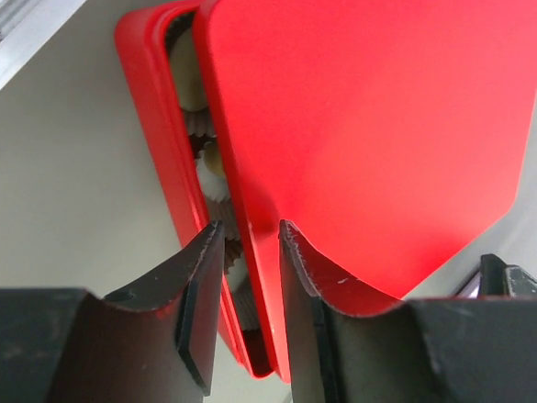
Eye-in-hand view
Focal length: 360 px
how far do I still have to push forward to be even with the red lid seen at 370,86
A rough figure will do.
0.06 metres
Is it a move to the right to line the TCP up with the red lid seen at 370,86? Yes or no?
yes
